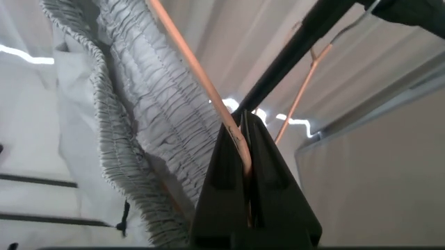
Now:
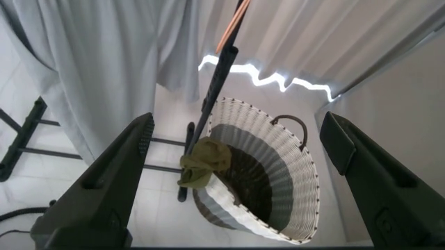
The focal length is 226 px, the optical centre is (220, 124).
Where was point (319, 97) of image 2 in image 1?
[299, 134]
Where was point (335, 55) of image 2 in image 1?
[317, 97]
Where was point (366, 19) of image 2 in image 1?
[349, 69]
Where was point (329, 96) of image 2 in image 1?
[308, 132]
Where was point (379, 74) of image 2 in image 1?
[360, 124]
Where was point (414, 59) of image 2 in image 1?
[394, 117]
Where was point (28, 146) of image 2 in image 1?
out of view
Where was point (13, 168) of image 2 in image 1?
out of view
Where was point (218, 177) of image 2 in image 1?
out of view
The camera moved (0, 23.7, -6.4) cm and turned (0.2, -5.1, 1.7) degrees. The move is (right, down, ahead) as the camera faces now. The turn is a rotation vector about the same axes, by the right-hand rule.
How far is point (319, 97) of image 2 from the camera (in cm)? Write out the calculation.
In image 1: (299, 134)
Lens distortion: small
Corrected for the turn = (299, 134) rotated by (-0.2, 5.1, -1.7) degrees = (323, 132)
Shift in y = 132 − 97 = 35 px
Pixels from centre = 132 − 124 = 8 px
Depth = (focal length × move down − pixels from centre × move ahead) / shift = (226 × 23.7 − 8 × (-6.4)) / 35 = (5356.2 − (-51.2)) / 35 = 5407.4 / 35 = 154.5 cm
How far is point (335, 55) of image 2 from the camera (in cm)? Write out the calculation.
In image 1: (317, 97)
Lens distortion: small
Corrected for the turn = (317, 97) rotated by (-0.2, 5.1, -1.7) degrees = (341, 93)
Shift in y = 93 − 55 = 38 px
Pixels from centre = 93 − 124 = -31 px
Depth = (focal length × move down − pixels from centre × move ahead) / shift = (226 × 23.7 − (-31) × (-6.4)) / 38 = (5356.2 − 198.4) / 38 = 5157.8 / 38 = 135.7 cm
